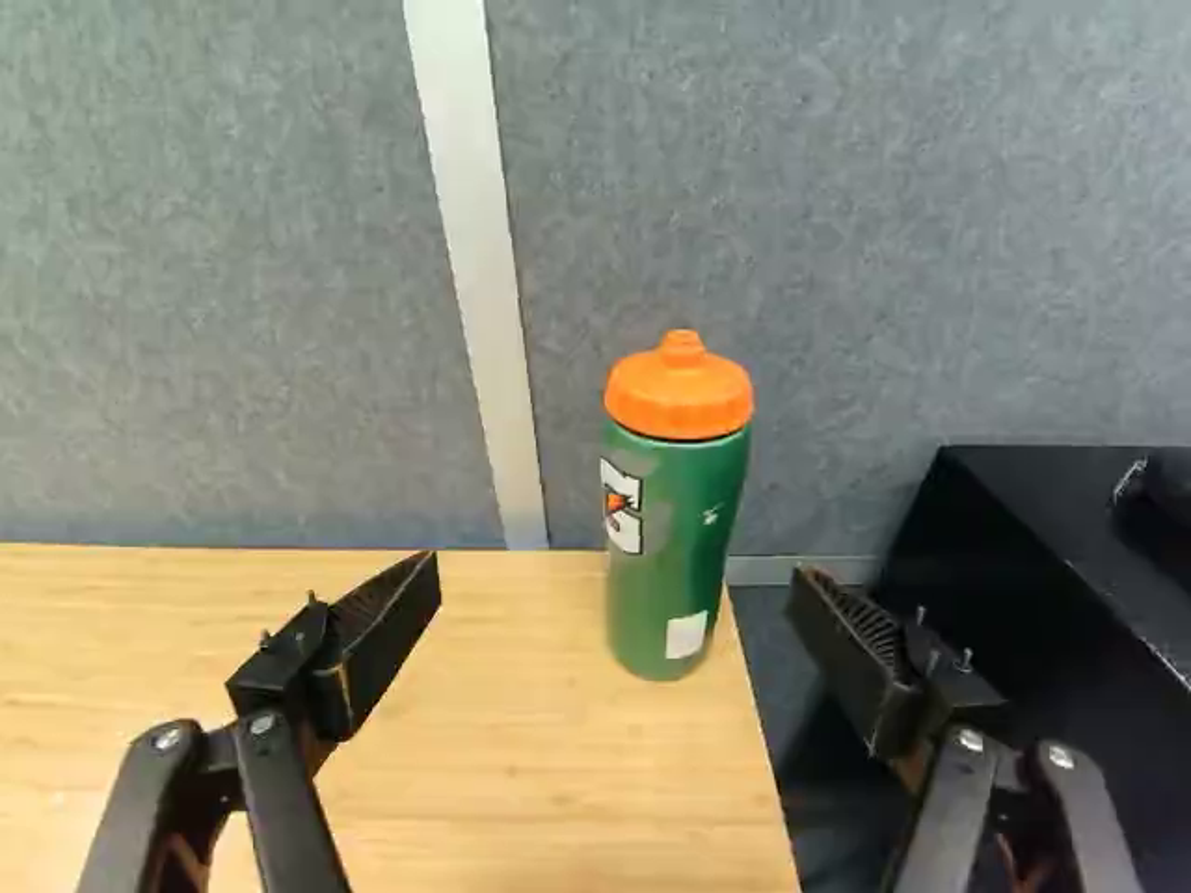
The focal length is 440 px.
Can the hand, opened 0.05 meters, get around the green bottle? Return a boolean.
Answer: False
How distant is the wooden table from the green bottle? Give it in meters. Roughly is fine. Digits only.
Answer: 0.17
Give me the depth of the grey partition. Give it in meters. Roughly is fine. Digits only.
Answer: 0.29
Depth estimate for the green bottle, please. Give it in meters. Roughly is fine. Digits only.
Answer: 0.22
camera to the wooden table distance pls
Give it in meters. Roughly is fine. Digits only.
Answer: 0.25
